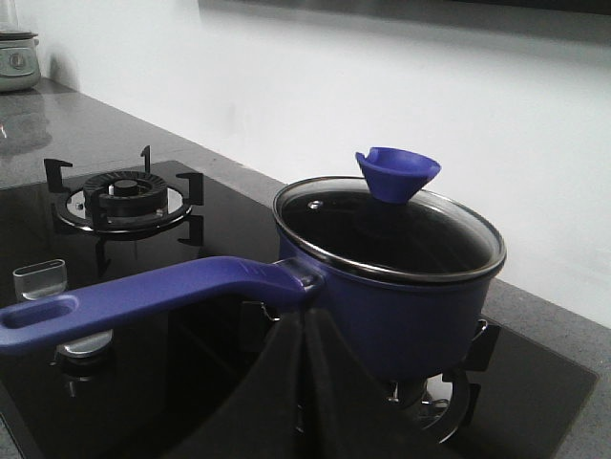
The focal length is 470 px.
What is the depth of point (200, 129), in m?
0.95
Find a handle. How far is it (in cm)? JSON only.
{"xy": [62, 317], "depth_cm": 21.6}
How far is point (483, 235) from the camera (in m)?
0.34
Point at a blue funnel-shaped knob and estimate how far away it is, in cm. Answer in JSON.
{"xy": [395, 172], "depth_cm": 31.7}
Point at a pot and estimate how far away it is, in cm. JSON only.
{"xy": [397, 258], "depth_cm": 30.0}
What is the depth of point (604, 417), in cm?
40.6
